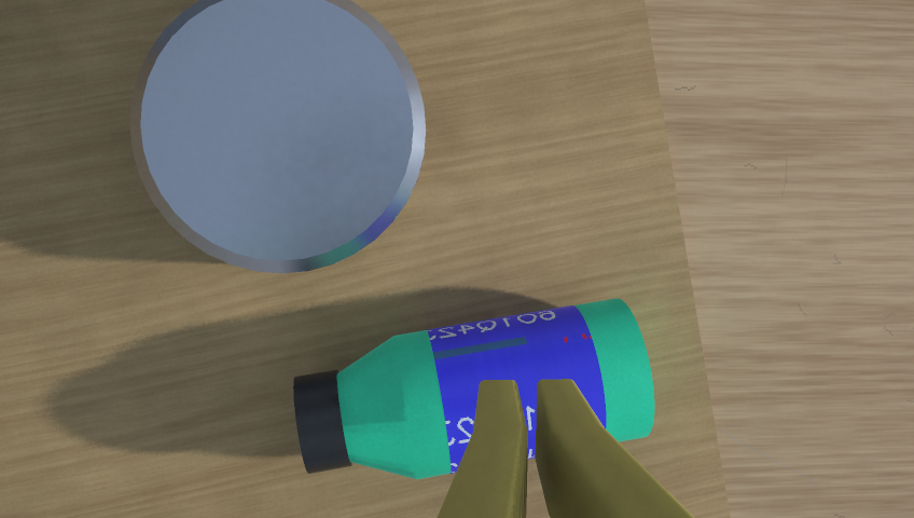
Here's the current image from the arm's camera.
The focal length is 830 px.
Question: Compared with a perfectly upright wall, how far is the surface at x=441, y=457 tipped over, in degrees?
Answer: ~57°

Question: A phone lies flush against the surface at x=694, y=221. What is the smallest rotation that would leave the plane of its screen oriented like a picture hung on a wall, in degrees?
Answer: ~90°

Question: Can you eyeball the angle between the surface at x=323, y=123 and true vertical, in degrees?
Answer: ~90°

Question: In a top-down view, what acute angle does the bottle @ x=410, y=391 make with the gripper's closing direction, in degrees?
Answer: ~8°

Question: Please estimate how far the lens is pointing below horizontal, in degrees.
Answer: ~83°

